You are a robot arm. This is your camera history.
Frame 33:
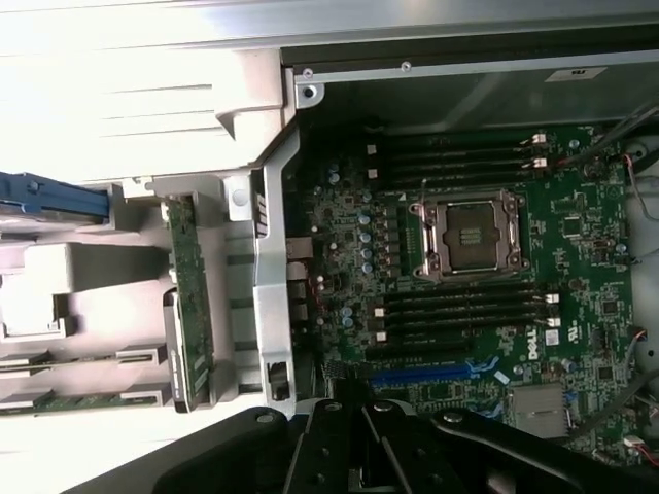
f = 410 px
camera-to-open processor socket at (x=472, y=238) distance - 13.9 inches
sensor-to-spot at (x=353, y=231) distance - 13.9 inches
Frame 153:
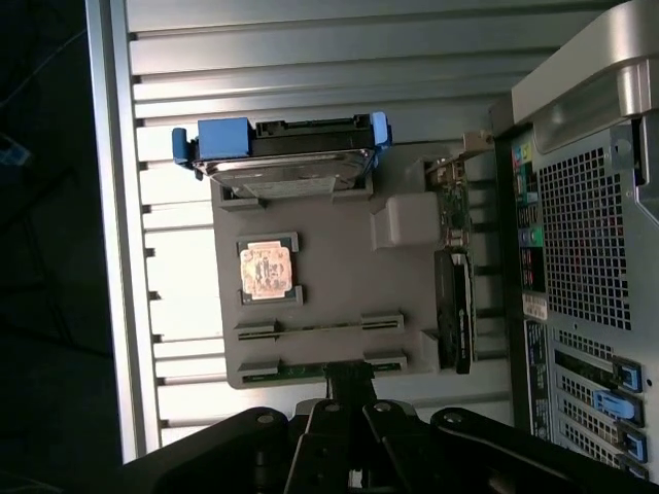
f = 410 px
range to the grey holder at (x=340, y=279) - 14.3 inches
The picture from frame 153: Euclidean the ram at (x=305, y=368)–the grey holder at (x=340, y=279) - 3.3 inches
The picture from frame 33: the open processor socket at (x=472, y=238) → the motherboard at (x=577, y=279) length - 4.0 inches
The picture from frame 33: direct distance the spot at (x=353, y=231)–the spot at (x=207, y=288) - 5.4 inches
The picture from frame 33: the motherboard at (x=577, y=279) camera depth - 14.0 inches
